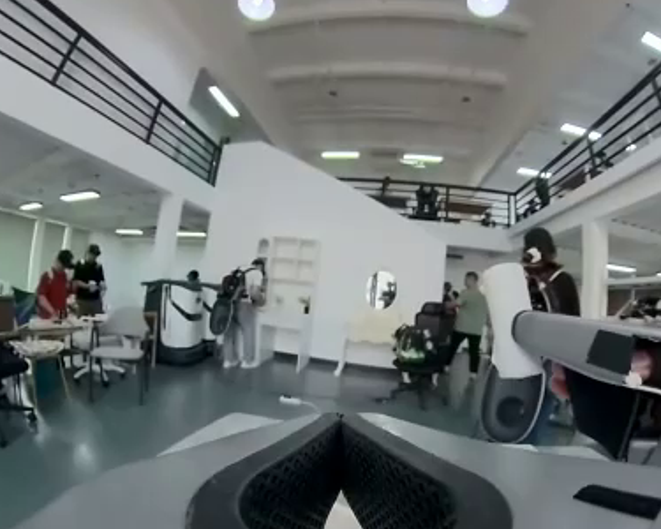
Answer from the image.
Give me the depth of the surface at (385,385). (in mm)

Approximately 2932 millimetres.

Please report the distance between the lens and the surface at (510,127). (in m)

Approximately 4.568 metres.

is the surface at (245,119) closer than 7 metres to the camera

Yes.

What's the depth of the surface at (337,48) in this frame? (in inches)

Approximately 174.5 inches.

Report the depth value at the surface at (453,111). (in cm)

Approximately 549.0 centimetres.

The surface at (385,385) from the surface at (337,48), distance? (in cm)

Approximately 582.8 centimetres.

